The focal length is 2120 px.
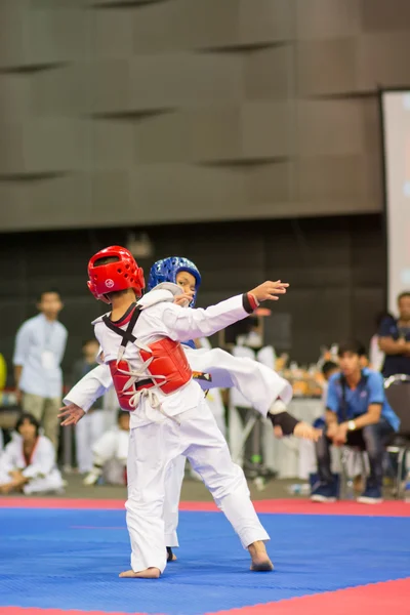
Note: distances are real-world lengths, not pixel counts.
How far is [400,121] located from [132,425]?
43.7ft

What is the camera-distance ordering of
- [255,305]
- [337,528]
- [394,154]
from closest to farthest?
[255,305]
[337,528]
[394,154]

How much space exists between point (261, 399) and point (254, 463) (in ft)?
33.4

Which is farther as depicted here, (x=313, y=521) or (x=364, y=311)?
(x=364, y=311)

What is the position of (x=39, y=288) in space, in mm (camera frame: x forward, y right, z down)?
(27214, -2122, -243)

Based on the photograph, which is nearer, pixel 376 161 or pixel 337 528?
pixel 337 528

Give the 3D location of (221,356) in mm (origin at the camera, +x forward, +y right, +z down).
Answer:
(8949, 71, 205)

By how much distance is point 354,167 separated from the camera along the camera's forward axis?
23.5m

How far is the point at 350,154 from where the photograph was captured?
23553mm

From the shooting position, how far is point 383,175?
20975 mm

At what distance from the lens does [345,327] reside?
2487 centimetres

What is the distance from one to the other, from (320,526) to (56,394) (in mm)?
7696

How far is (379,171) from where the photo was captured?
77.0 ft

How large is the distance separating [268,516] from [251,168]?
1156 centimetres

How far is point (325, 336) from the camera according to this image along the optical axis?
82.2 ft

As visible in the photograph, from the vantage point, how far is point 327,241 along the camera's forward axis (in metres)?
25.0

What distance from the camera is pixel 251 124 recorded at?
24153mm

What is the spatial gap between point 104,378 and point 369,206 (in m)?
15.1

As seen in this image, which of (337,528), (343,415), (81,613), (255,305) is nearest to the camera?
(81,613)

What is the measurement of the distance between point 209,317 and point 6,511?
642 cm

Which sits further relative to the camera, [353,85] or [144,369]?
[353,85]

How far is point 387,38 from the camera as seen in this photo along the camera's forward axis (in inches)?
908

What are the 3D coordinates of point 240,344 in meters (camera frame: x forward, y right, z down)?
(19.77, 0.33, 0.35)
